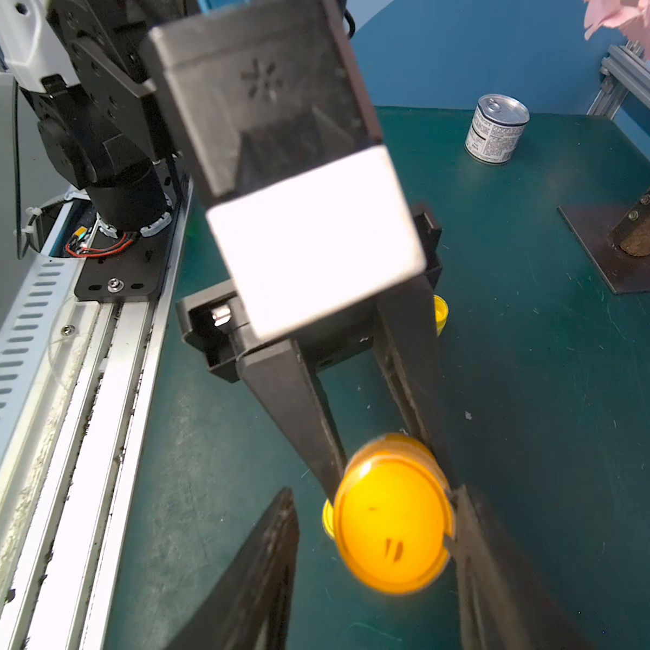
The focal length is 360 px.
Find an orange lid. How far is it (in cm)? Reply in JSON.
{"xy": [391, 534], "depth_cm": 10.0}
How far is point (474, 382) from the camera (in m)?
0.35
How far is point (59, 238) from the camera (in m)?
0.38
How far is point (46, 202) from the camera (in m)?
0.40
